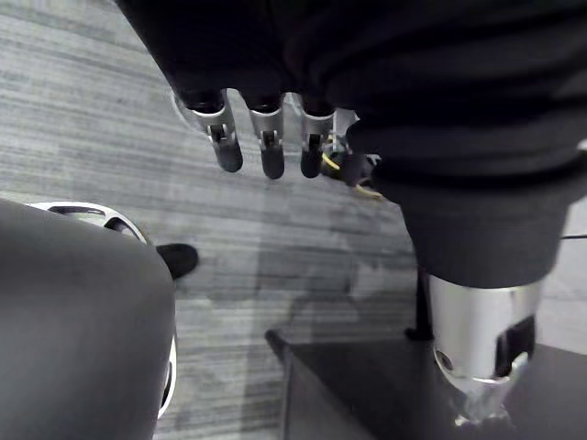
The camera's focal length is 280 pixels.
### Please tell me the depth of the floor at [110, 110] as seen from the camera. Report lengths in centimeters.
57.8 centimeters

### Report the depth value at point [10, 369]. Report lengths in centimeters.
9.7 centimeters

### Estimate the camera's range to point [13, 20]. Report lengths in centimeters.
51.9 centimeters

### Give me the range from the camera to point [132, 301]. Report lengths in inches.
6.0 inches

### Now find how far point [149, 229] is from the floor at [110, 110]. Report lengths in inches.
10.2 inches

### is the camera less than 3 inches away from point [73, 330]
No

